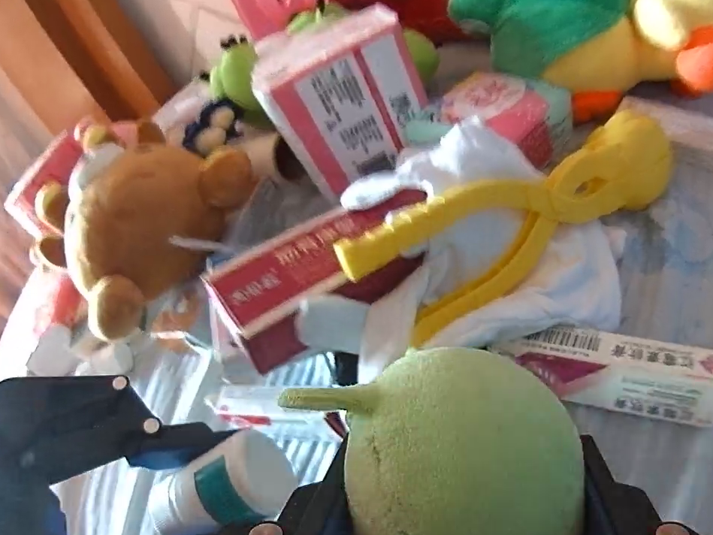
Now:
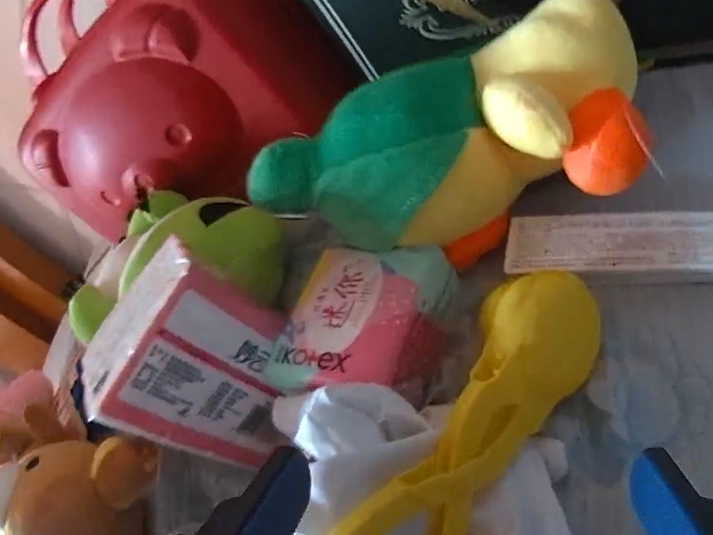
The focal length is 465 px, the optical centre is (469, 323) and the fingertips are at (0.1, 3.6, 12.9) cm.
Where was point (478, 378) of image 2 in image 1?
[585, 149]
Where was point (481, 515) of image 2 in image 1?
[555, 246]
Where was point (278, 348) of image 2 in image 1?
[423, 112]
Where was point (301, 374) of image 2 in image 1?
[439, 131]
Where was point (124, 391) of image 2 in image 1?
[301, 83]
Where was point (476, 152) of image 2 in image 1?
[621, 31]
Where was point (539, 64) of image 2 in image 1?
out of view
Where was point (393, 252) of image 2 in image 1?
[537, 80]
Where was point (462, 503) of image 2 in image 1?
[548, 224]
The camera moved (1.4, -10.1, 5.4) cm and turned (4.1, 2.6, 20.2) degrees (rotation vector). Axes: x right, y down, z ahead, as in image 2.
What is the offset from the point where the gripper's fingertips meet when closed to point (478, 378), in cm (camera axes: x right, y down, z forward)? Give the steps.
Match in image 1: (585, 149)
Lens distortion: too large to triangulate
Depth by eye ~ 16.9 cm
Right of the camera = (x - centre x) * depth / focal length = (478 - 469) * 16.9 / 465 = 0.3 cm
Down from the camera = (y - centre y) * depth / focal length = (378 - 323) * 16.9 / 465 = 2.0 cm
From the fingertips = (right, down, depth) - fingertips = (0.3, 2.0, 16.9) - (0.1, 3.6, 12.9) = (0.2, -1.6, 4.0) cm
Between the fingers? no
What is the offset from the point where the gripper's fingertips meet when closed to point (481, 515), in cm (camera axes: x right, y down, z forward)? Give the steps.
Match in image 1: (555, 246)
Lens distortion: small
Corrected for the turn = (555, 246) rotated by (-4.1, -2.6, -20.2) degrees = (507, 259)
Parallax in y = 259 - 515 = -256 px
Pixels from centre = 259 - 323 = -64 px
Depth = (focal length * move down - pixels from centre * move ahead) / parallax = (465 * (-10.1) - (-64) * 5.4) / (-256) = (-4696.5 - (-345.6)) / (-256) = -4350.9 / (-256) = 17.0 cm
Right of the camera ~ 0.5 cm
Down from the camera ~ 7.5 cm
From the fingertips = (right, down, depth) - fingertips = (0.5, 7.5, 17.0) - (0.1, 3.6, 12.9) = (0.4, 3.9, 4.1) cm
Between the fingers? no
